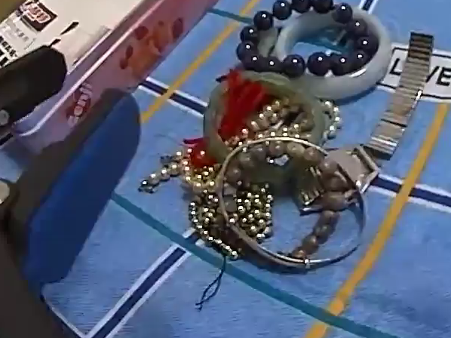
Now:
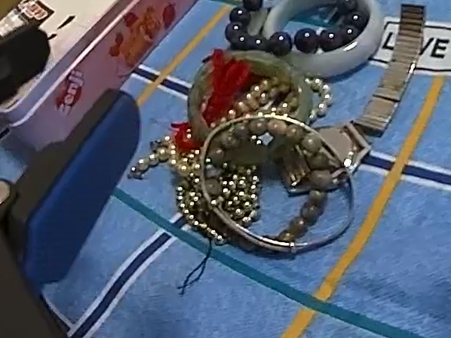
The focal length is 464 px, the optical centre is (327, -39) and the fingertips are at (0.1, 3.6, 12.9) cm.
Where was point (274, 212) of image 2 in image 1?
[286, 229]
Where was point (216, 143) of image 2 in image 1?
[233, 163]
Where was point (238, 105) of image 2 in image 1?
[251, 124]
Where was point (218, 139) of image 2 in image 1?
[236, 159]
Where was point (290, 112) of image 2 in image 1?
[302, 133]
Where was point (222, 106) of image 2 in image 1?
[236, 125]
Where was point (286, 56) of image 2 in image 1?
[299, 78]
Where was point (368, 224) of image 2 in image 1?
[378, 242]
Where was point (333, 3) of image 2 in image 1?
[342, 26]
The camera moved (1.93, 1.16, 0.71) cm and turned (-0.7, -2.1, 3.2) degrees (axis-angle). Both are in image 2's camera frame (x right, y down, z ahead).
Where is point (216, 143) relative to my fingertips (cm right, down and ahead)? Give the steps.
In image 1: (233, 163)
Lens distortion: significant, but it mostly cancels in the depth
Corrected for the turn = (233, 163) rotated by (0.7, 2.1, -3.2) degrees = (262, 159)
Parallax in x = 262 - 216 = 46 px
Pixels from centre = 262 - 327 = -65 px
Depth = (focal length * move right - pixels from centre * move ahead) / parallax = (464 * 1.93 - (-65) * 0.71) / 46 = (895.52 - (-46.15)) / 46 = 941.67 / 46 = 20.5 cm
Right of the camera ~ -5.3 cm
Down from the camera ~ 8.7 cm
Offset = (right, down, depth) - fingertips = (-5.3, 8.7, 20.5) - (0.1, 3.6, 12.9) = (-5.4, 5.1, 7.6) cm
Between the fingers? no
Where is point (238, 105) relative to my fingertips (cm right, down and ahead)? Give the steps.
In image 1: (251, 124)
Lens distortion: significant, but it mostly cancels in the depth
Corrected for the turn = (251, 124) rotated by (0.7, 2.1, -3.2) degrees = (278, 120)
Parallax in x = 278 - 238 = 40 px
Pixels from centre = 278 - 327 = -49 px
Depth = (focal length * move right - pixels from centre * move ahead) / parallax = (464 * 1.93 - (-49) * 0.71) / 40 = (895.52 - (-34.79)) / 40 = 930.31 / 40 = 23.3 cm
Right of the camera ~ -4.7 cm
Down from the camera ~ 7.6 cm
Offset = (right, down, depth) - fingertips = (-4.7, 7.6, 23.3) - (0.1, 3.6, 12.9) = (-4.8, 4.0, 10.4) cm
Between the fingers? no
